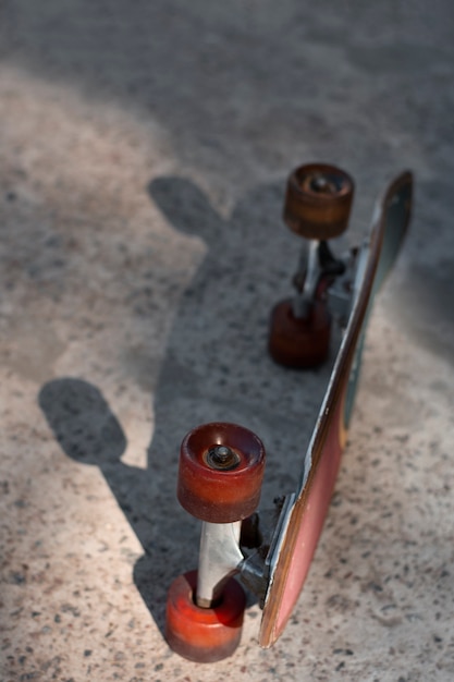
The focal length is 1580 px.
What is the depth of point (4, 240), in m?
1.534
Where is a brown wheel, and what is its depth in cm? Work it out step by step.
Position in the image: (220, 472)
Endpoints: (216, 522), (224, 423)
Span in pixels = √((224 − 216)² + (522 − 423)²) = 99 px
True span ≈ 6.5 cm
Depth = focal length × true span ÷ span in pixels = 1580 × 6.5 ÷ 99 = 103.7 cm
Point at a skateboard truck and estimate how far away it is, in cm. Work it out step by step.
Position in the image: (220, 553)
Endpoints: (200, 660), (227, 425)
Span in pixels = √((227 − 200)² + (660 − 425)²) = 237 px
True span ≈ 16.0 cm
Depth = focal length × true span ÷ span in pixels = 1580 × 16.0 ÷ 237 = 106.7 cm
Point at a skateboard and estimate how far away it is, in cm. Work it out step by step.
Position in the image: (240, 451)
Endpoints: (205, 660), (405, 172)
Span in pixels = √((405 − 205)² + (660 − 172)²) = 527 px
True span ≈ 37.5 cm
Depth = focal length × true span ÷ span in pixels = 1580 × 37.5 ÷ 527 = 112.4 cm
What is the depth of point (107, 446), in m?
1.298
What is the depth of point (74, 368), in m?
1.379
